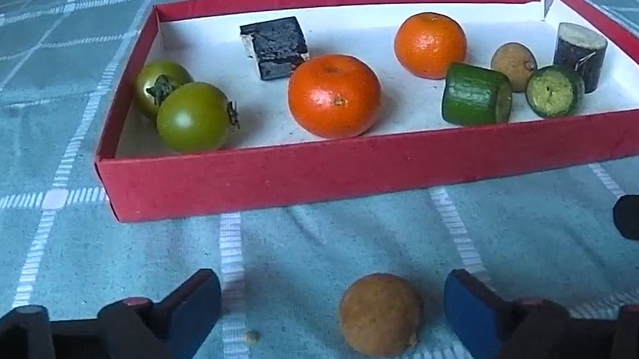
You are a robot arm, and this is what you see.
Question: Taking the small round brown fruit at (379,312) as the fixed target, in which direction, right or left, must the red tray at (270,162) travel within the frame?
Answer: right

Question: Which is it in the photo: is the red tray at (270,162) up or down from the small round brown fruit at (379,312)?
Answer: up

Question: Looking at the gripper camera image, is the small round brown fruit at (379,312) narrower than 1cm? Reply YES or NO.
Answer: NO

